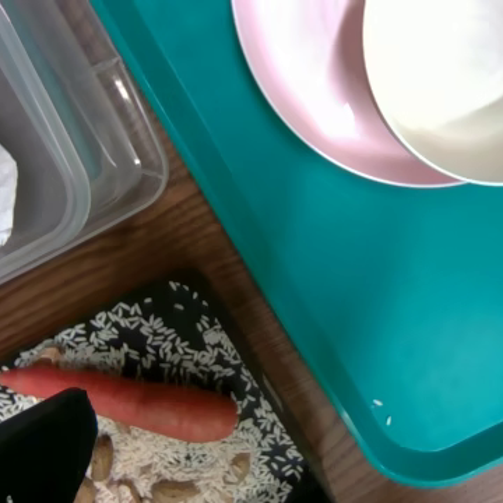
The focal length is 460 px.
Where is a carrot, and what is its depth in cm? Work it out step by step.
Pixel: (190, 414)
Endpoints: (114, 419), (122, 379)
Apparent size = sqrt((122 - 114)^2 + (419 - 379)^2) = 41 px
Real size ≈ 2.1 cm
Distance from the camera = focal length * real size / apparent size = 460 * 2.1 / 41 = 23.6 cm
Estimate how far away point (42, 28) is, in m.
0.215
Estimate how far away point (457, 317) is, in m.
0.266
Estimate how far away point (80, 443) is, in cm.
9.0
